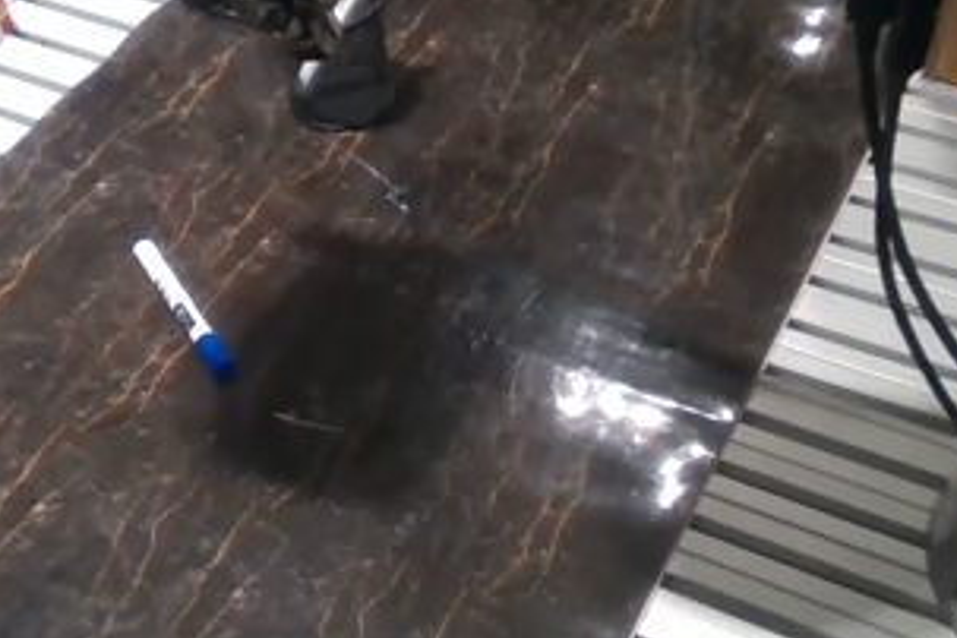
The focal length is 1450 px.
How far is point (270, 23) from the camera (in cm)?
78.6
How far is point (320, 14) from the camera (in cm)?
83.2
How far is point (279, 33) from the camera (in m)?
0.820
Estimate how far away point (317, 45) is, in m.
0.830
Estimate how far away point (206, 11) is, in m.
0.761
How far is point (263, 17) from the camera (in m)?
0.780
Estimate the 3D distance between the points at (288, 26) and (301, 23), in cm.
0.9
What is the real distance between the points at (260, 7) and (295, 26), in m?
0.042
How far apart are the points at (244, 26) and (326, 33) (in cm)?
6.1
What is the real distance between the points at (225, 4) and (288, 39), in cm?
7.5
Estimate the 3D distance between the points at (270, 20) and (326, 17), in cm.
5.9
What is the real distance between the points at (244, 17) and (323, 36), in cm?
8.5
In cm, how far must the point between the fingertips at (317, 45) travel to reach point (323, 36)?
0.7
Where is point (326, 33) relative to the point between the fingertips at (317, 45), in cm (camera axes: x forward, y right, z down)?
-0.4, 0.6, -0.7
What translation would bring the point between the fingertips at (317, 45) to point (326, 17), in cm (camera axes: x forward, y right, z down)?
-1.1, 0.7, -1.4
